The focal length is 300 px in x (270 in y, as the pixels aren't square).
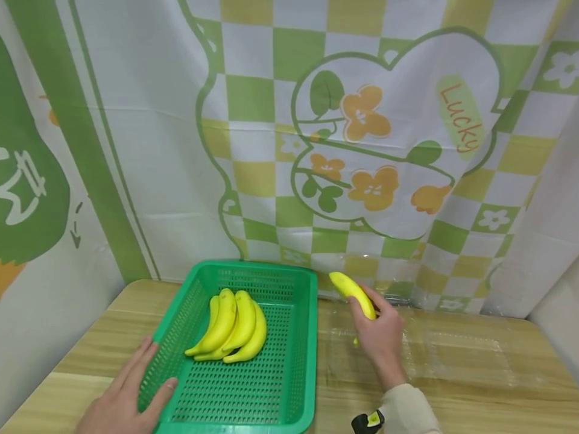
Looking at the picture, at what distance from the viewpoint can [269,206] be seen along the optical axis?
0.563 m

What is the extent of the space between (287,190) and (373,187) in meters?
0.157

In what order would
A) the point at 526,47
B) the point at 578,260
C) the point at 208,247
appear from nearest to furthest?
the point at 526,47 → the point at 578,260 → the point at 208,247

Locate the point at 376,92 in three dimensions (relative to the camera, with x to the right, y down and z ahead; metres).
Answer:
(0.122, -0.196, 0.405)

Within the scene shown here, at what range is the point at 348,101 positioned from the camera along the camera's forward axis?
0.428m

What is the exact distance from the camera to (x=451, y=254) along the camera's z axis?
604mm

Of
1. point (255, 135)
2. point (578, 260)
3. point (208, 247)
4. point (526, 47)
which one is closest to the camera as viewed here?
point (526, 47)

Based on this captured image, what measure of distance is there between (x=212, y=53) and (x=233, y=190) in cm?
23.8

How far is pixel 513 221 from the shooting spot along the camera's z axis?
20.28 inches

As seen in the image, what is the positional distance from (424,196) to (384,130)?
0.155 m

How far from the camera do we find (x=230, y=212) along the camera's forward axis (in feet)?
1.972

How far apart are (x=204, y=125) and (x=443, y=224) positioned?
49.5cm

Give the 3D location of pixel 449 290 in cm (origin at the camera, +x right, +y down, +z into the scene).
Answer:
(37.1, 19.1, 64.6)

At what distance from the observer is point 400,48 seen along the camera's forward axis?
1.218 feet

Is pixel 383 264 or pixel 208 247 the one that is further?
pixel 208 247

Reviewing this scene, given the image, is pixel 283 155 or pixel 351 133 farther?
pixel 283 155

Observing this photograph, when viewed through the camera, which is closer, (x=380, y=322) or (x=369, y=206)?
(x=380, y=322)

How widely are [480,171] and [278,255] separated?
444 millimetres

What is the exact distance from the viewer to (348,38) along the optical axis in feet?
1.263

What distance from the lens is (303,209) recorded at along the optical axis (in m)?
0.571

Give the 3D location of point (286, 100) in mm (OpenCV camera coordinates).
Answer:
(-4, -198, 456)

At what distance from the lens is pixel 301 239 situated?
0.609 metres

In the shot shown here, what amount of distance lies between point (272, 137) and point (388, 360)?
16.79 inches
